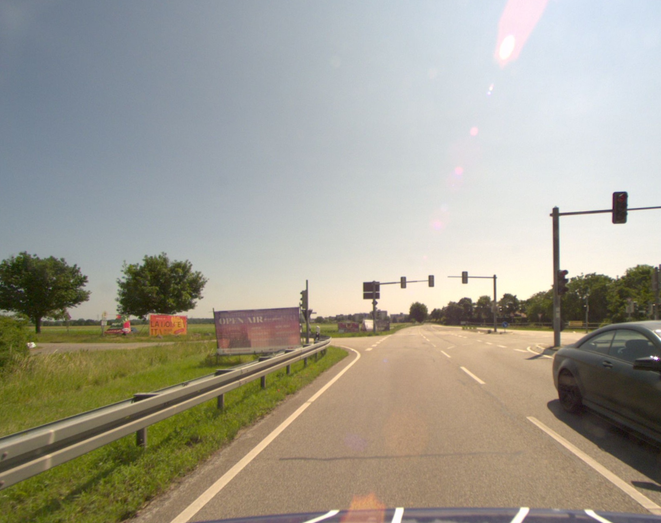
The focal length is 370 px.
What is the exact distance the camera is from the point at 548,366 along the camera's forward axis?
18.4 ft

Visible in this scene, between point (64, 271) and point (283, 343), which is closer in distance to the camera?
point (283, 343)

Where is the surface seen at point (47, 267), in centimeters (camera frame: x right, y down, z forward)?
(-4004, 174, 6363)

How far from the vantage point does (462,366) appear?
1113cm

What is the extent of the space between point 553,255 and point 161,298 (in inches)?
1940

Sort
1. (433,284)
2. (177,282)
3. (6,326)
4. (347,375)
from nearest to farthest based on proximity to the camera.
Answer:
(347,375)
(6,326)
(433,284)
(177,282)

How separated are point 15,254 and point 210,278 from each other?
30.1 metres

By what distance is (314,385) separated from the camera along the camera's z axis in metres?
9.49

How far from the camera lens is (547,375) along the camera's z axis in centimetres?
550

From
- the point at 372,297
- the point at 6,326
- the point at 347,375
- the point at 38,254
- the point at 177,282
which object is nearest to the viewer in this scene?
the point at 347,375

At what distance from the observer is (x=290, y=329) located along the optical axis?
15.1 meters

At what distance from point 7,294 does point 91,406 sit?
69958mm

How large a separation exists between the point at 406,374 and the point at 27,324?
1756 cm

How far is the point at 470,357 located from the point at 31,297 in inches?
2795

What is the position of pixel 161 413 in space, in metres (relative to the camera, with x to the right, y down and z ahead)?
(-1.84, 1.72, 4.35)

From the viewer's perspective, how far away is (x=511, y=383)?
26.1 ft

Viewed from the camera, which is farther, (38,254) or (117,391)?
(38,254)

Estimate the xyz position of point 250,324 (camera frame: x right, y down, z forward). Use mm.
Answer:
(-3004, 2556, 15362)

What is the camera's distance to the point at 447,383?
8597 mm

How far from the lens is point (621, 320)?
67.5 m

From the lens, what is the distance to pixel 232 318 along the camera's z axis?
15478 millimetres

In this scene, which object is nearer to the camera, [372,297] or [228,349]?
[228,349]

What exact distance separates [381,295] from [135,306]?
31.6 m
